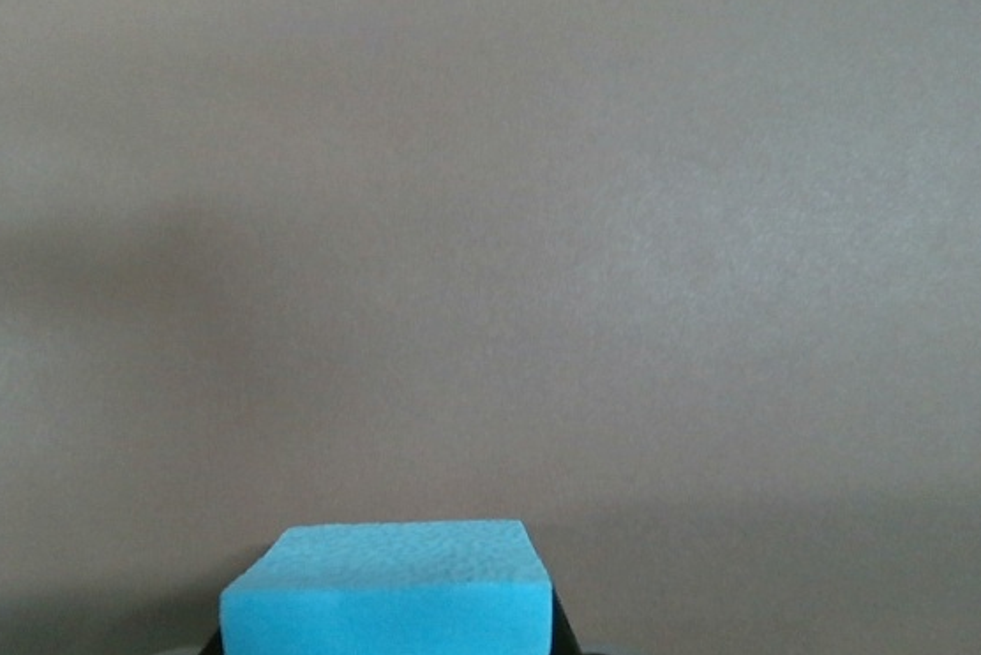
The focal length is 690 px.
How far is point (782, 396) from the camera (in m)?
0.205
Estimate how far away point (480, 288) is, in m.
0.212
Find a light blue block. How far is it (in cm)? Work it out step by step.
Location: (385, 645)
Edge pixels: (224, 647), (549, 647)
Size in pixels = 549 - 224 = 325 px
True size ≈ 5.7 cm
Depth = focal length * true size / size in pixels = 690 * 5.7 / 325 = 12.1 cm
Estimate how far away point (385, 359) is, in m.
0.210
